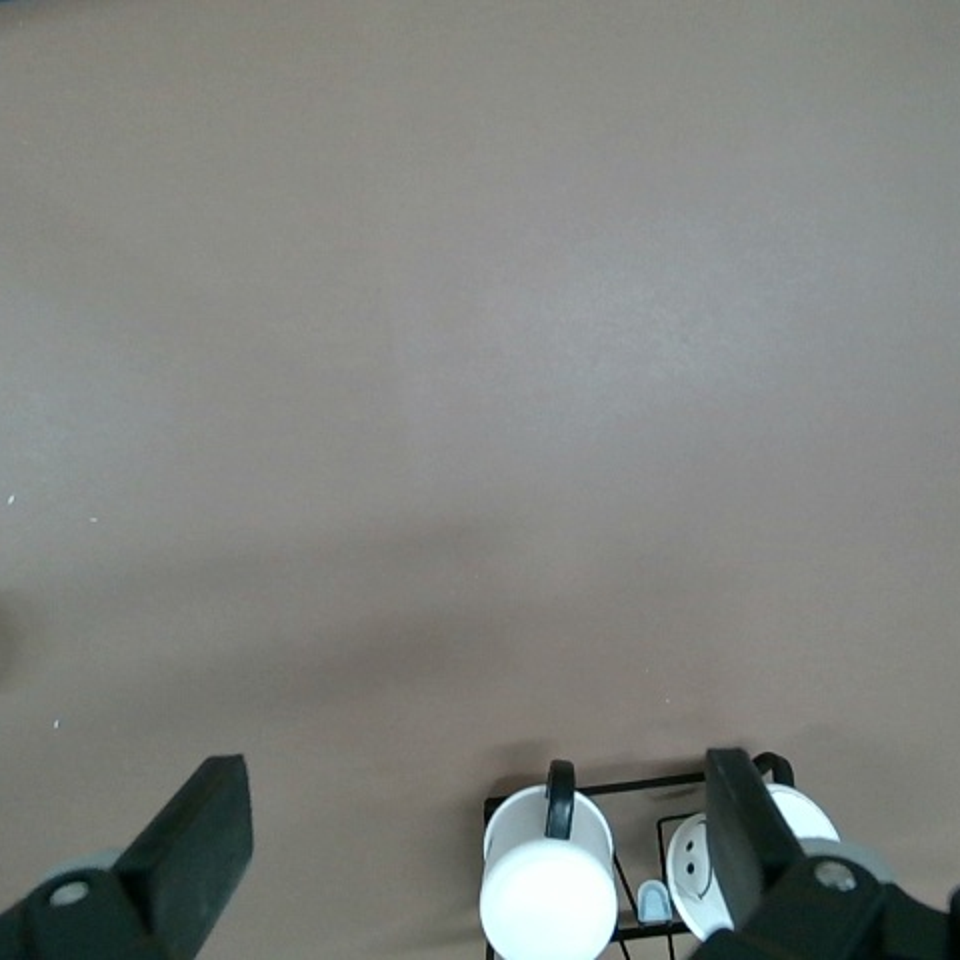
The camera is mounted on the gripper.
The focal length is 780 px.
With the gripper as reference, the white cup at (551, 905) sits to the right.
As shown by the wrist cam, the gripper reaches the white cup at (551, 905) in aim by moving down.
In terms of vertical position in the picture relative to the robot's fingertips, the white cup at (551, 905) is further down.
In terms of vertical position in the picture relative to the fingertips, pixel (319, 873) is further down.
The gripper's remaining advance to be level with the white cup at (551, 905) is 11.1 in.
